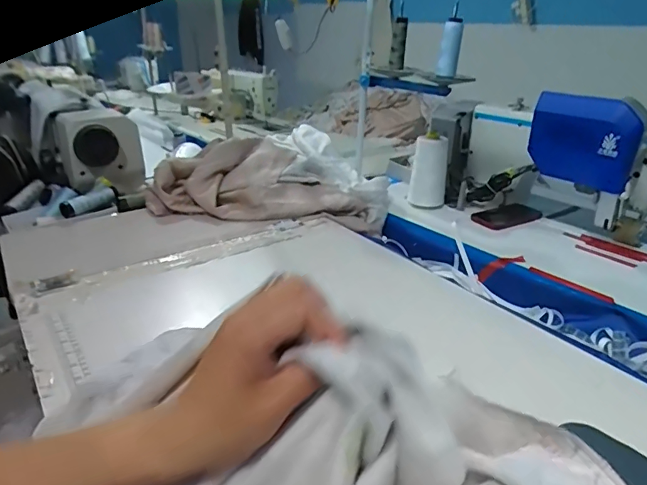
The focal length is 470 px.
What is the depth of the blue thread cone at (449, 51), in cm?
90.7
